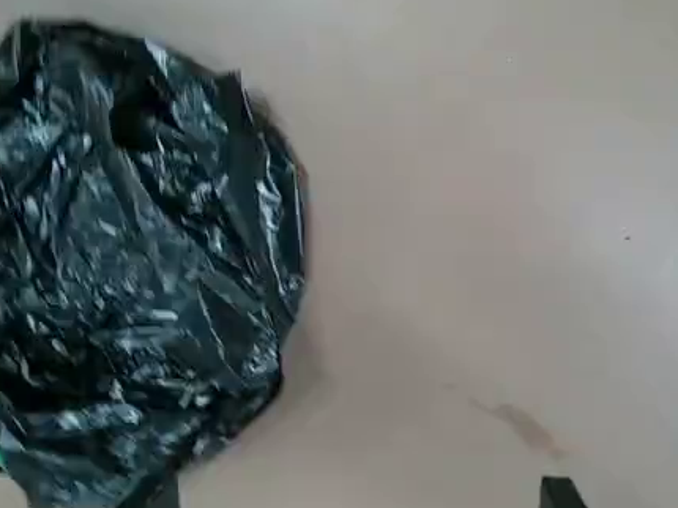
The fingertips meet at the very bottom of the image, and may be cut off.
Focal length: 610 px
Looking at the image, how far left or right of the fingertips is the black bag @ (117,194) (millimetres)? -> left by 189 mm
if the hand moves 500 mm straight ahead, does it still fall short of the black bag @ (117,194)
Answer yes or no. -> no
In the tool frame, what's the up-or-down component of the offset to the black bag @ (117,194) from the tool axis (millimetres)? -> up by 79 mm
